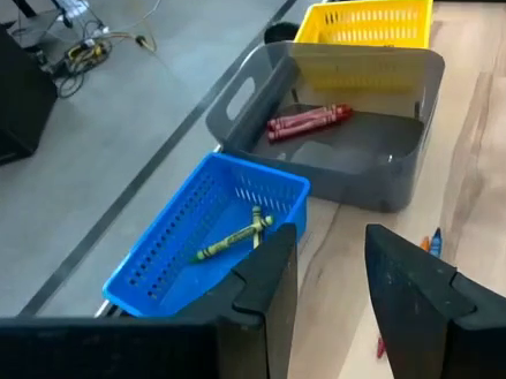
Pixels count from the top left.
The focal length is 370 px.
Operator: Assuming grippers parked at each side edge of the image and the closer one picks things up, will the right gripper pick up the blue bin at (158, 282)?
(a) no
(b) yes
Robot: a
Operator: Suppose the image is cut down the middle and the two halves trade places. Would the part of the grey bin at (357, 158) then sit in the left-hand half?
(a) no
(b) yes
Robot: b
